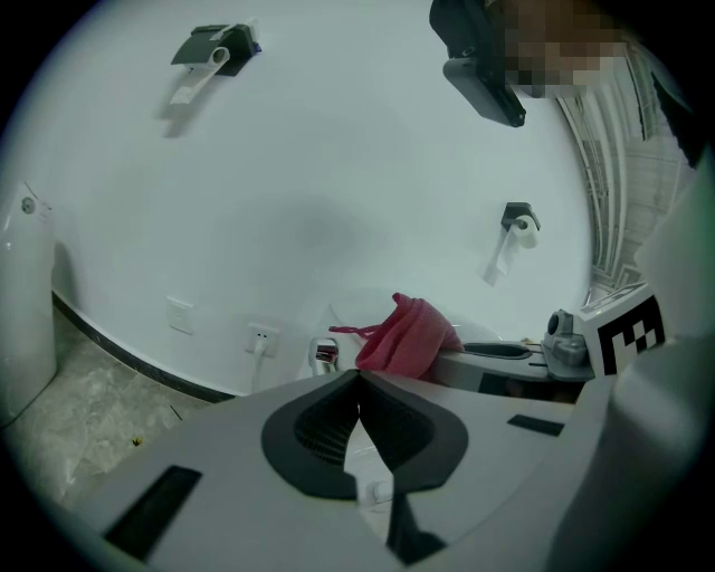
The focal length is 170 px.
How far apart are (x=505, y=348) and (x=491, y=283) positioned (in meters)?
0.619

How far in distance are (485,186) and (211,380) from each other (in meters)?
1.134

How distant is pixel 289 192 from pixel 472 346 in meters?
0.423

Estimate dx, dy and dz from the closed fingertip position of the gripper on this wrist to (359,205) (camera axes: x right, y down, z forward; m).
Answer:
(0.001, -0.249, 0.272)

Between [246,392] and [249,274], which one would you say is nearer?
[249,274]

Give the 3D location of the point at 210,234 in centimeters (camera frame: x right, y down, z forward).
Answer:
(-33.7, -12.2, 31.4)

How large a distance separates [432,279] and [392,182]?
30.7cm

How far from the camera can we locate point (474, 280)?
1.814 feet

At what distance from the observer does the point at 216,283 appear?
350 mm

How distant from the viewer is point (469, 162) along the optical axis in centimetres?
40.7

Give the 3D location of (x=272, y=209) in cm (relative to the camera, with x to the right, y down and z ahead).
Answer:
(-18.6, -17.3, 33.8)

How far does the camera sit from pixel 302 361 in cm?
47.4

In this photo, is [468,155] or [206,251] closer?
[206,251]

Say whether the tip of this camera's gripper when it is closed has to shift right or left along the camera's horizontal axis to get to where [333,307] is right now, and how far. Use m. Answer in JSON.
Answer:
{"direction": "left", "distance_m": 0.066}

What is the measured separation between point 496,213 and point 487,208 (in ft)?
0.203

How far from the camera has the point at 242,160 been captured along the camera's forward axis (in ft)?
0.929

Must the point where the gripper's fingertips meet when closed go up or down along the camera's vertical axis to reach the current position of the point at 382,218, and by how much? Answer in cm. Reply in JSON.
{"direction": "up", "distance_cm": 22.5}

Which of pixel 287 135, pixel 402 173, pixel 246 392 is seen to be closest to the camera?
pixel 287 135

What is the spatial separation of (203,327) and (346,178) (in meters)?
0.544

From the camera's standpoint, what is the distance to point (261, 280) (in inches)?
14.96

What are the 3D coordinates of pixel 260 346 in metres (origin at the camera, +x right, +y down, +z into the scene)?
(-0.262, 0.168, 0.421)

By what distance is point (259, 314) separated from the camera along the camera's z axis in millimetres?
402

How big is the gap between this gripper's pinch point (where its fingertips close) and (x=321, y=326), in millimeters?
365

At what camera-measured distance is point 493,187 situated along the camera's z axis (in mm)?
454

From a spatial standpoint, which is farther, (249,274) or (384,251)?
(384,251)

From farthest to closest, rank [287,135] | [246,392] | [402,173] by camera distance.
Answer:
[246,392], [402,173], [287,135]

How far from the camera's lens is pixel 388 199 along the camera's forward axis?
1.292 feet
